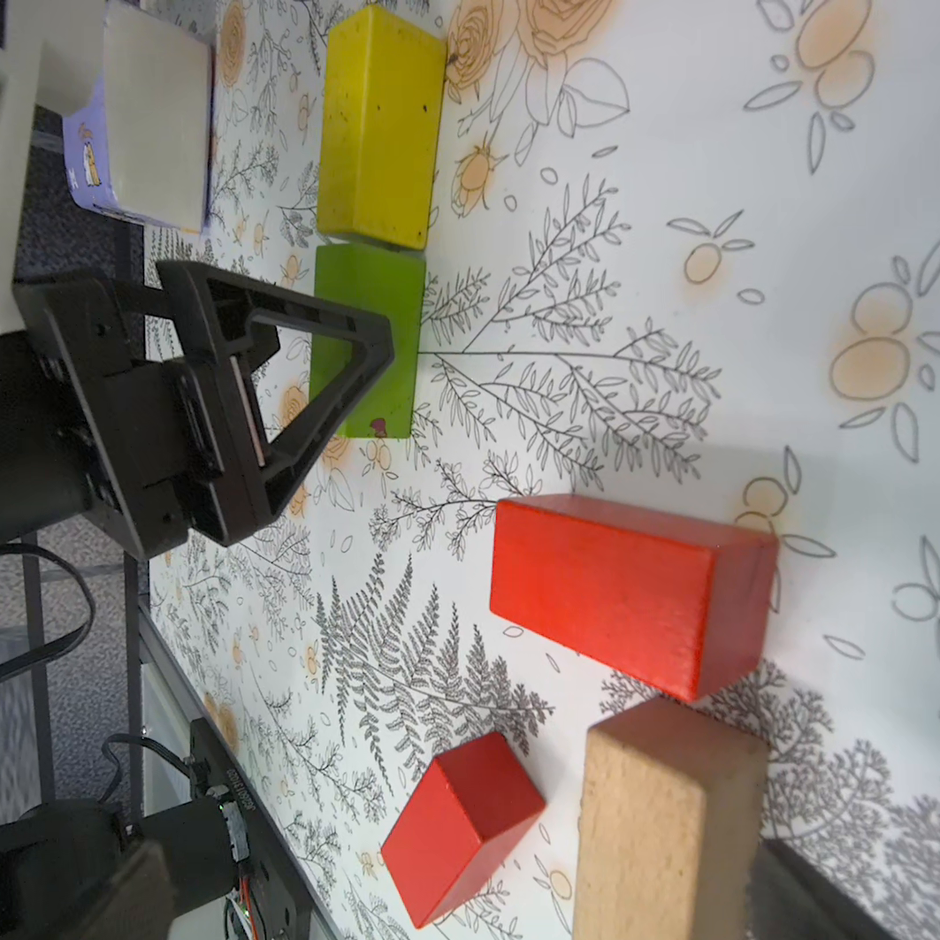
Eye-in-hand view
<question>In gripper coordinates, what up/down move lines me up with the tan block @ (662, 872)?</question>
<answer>2.7 centimeters down</answer>
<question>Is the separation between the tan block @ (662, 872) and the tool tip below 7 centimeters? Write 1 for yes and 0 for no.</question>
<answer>1</answer>
